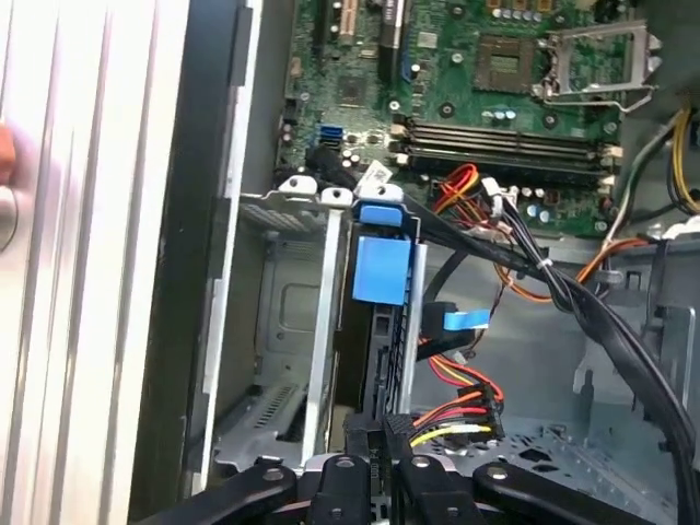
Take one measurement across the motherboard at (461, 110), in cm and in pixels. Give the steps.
Actual size ≈ 24.2 cm
Edge pixels: (287, 101), (620, 119)
Apparent size = sqrt((620 - 287)^2 + (119 - 101)^2) = 333 px
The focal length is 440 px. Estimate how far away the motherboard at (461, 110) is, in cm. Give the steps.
Distance = focal length * actual size / apparent size = 440 * 24.2 / 333 = 32.0 cm
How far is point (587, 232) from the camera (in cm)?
31.5
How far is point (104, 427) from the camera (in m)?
0.343
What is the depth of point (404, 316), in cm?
18.7
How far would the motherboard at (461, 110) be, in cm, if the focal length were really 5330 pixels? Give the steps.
Distance = focal length * actual size / apparent size = 5330 * 24.2 / 333 = 387.3 cm
